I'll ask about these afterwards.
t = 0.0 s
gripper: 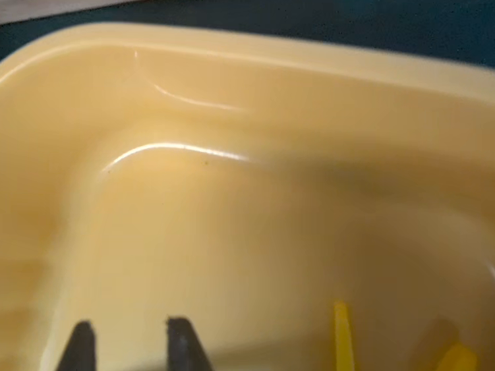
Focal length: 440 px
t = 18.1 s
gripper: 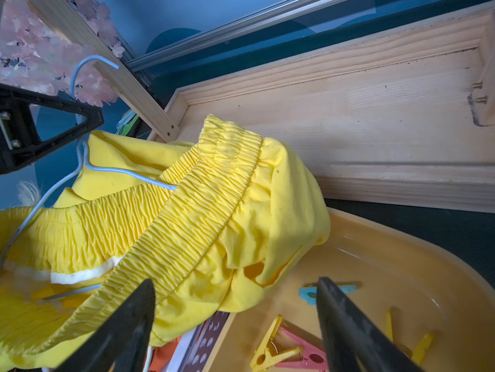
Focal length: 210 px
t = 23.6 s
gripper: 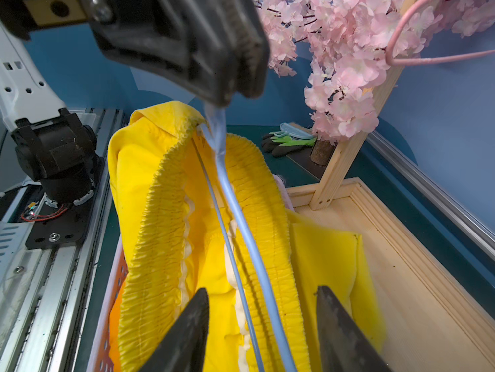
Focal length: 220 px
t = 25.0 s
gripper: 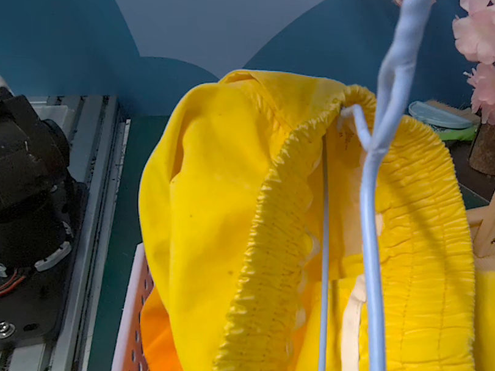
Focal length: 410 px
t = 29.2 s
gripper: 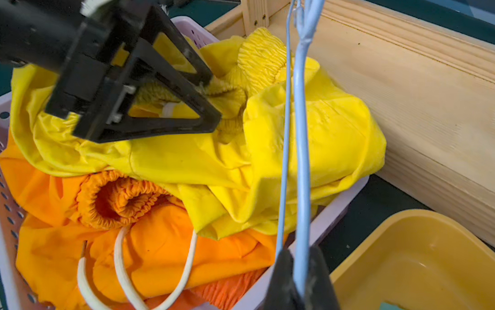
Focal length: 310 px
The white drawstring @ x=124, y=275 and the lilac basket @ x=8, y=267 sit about 8.4cm from each other.
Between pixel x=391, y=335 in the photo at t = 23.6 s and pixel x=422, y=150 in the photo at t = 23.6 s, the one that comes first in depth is pixel x=391, y=335 in the photo at t = 23.6 s.
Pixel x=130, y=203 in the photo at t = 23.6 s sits 18.6cm from the camera.
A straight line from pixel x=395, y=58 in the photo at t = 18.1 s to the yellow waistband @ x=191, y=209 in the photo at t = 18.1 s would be 37.2cm long.
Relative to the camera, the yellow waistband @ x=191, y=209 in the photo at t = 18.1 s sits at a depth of 15.6cm.
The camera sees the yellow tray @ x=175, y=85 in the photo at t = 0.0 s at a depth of 12.1cm.
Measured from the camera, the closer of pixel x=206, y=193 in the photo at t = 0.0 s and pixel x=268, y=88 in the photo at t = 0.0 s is pixel x=268, y=88 in the photo at t = 0.0 s.
